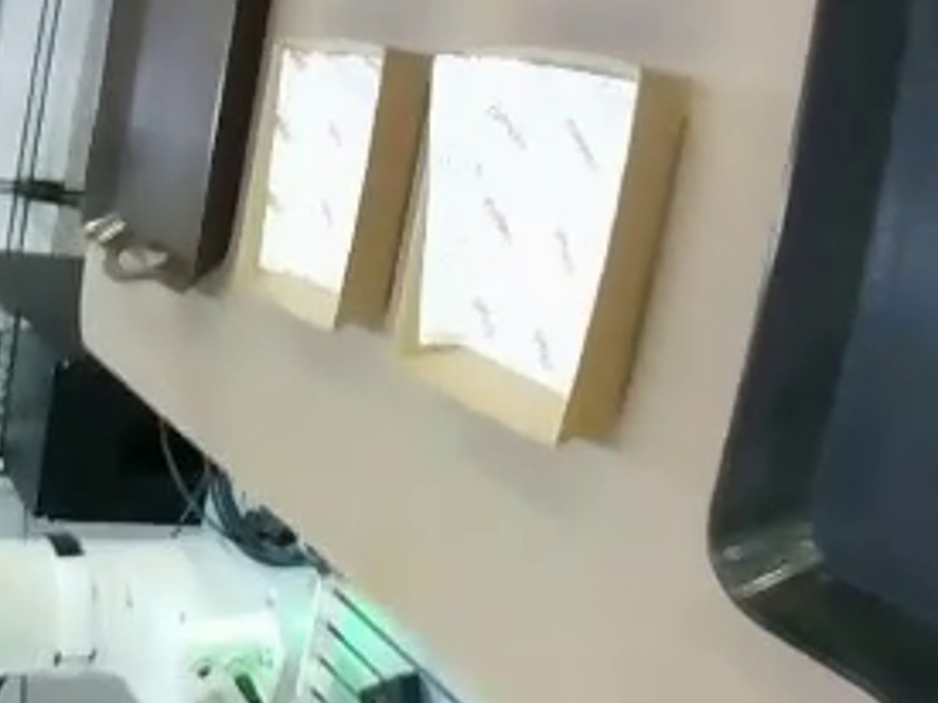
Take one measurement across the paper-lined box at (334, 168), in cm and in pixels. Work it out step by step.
True span ~ 14.5 cm
Edge pixels: (309, 320), (355, 51)
Span in the image = sqrt((355 - 309)**2 + (320 - 51)**2) = 273 px
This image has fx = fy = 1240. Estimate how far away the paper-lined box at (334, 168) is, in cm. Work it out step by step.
Distance = focal length * true span / span in the image = 1240 * 14.5 / 273 = 65.9 cm
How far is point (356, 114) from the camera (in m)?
0.632
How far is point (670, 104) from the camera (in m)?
0.435
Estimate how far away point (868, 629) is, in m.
0.337
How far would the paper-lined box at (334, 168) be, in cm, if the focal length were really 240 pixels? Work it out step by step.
Distance = focal length * true span / span in the image = 240 * 14.5 / 273 = 12.7 cm
